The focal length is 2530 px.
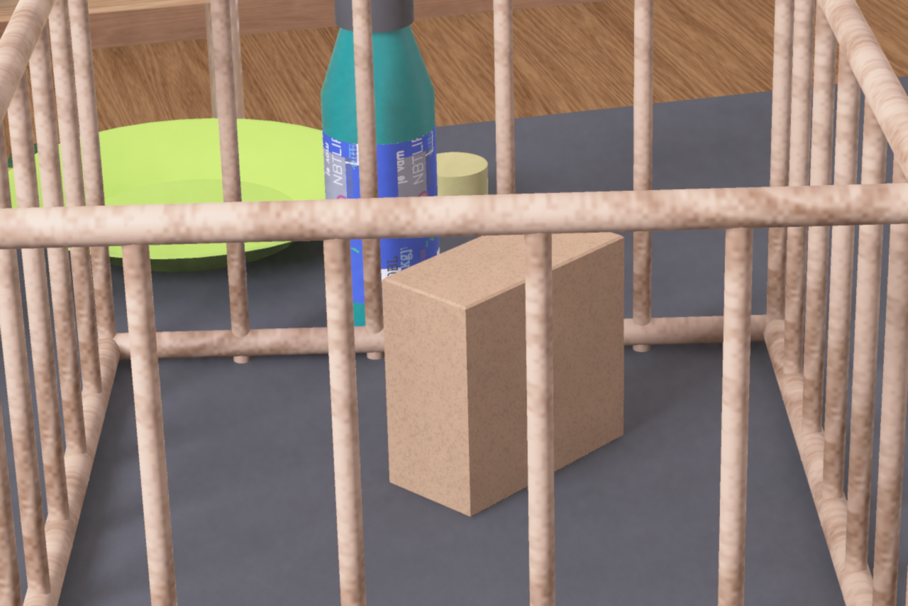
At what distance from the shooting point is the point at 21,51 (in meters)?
0.77

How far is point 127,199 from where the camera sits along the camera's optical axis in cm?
112.6

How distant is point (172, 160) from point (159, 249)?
9.3 cm

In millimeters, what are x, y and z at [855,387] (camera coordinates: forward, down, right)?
(771, 26, 122)

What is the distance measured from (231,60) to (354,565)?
0.30 m

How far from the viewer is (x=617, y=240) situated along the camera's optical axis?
877 mm

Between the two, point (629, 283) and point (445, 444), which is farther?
point (629, 283)

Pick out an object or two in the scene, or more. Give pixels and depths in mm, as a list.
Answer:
- box [483,365]: 840 mm

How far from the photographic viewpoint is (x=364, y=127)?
0.94 m

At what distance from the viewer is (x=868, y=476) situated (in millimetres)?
782

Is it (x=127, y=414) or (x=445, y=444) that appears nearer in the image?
(x=445, y=444)

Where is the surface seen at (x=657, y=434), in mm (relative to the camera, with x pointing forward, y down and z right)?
(911, 47, 73)

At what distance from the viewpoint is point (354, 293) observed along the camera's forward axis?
3.238ft

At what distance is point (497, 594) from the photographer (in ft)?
2.66

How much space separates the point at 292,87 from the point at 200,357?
320.4cm

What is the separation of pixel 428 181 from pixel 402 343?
0.14 metres

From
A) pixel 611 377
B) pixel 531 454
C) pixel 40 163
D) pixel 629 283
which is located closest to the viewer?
pixel 531 454

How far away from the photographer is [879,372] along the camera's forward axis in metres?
0.95
